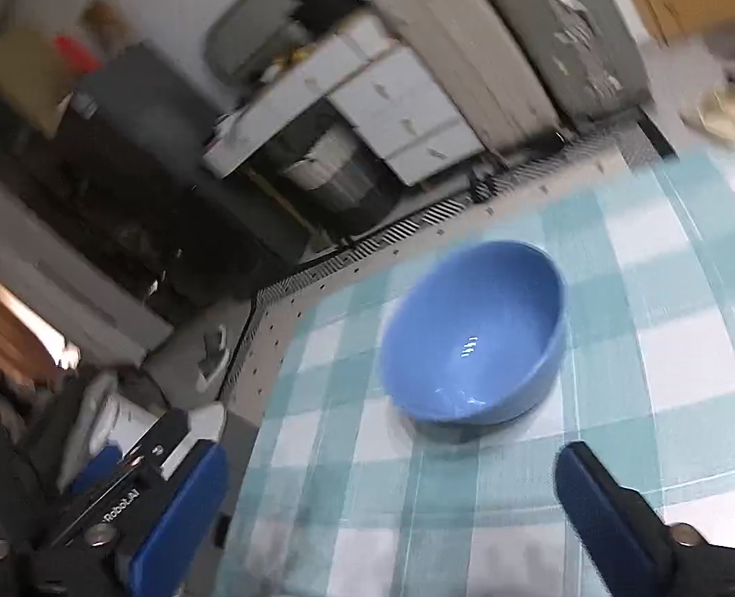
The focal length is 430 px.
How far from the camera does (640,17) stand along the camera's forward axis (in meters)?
1.175

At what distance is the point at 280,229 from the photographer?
2.018 meters

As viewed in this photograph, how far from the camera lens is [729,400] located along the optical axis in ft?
0.699

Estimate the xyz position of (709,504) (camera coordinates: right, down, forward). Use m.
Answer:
(0.222, 0.129, 0.183)

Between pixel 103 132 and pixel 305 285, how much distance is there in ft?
3.974

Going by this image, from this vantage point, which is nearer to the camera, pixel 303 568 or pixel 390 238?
pixel 303 568

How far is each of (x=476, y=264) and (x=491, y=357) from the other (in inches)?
3.46

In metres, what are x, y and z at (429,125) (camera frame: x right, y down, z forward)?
(0.208, -0.610, 1.389)

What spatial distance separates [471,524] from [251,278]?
202.2cm

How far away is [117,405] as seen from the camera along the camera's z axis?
788mm

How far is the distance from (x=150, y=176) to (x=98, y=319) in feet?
5.551

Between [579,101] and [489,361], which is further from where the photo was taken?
[579,101]

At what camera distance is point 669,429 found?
9.37 inches

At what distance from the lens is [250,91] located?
4.904 feet

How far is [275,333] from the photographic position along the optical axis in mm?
1822

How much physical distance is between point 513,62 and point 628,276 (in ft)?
3.594

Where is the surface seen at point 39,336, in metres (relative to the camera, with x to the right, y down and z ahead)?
(-2.776, 0.251, 2.780)

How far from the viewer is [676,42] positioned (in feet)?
3.881

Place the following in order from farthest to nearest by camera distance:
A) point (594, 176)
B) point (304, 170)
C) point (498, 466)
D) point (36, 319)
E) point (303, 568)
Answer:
point (36, 319), point (304, 170), point (594, 176), point (303, 568), point (498, 466)

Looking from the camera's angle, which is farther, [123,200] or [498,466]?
[123,200]

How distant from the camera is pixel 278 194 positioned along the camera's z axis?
1.847 meters

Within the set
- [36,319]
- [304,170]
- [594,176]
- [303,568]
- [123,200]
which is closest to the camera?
[303,568]

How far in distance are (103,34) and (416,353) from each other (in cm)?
235.5
